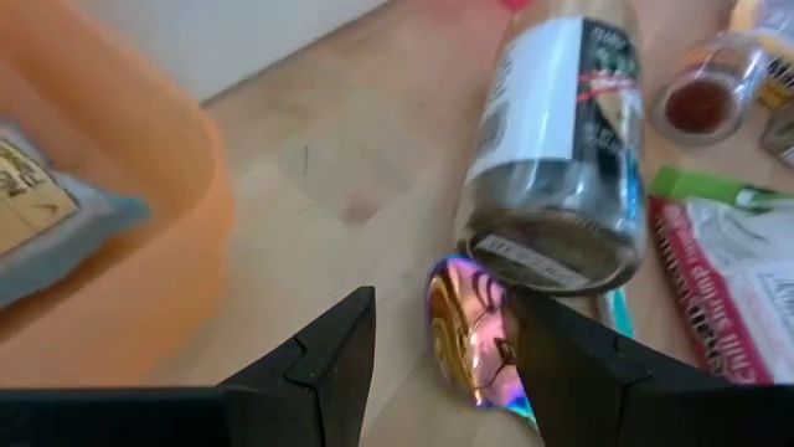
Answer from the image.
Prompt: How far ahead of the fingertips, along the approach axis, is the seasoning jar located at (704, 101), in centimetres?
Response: 10.9

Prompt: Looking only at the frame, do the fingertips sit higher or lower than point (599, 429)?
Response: higher

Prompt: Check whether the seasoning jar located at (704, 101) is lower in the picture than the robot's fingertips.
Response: no

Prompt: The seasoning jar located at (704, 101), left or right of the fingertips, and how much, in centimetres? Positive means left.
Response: -13.9

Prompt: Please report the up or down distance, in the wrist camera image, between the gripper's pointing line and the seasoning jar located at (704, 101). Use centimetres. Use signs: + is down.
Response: -4.7

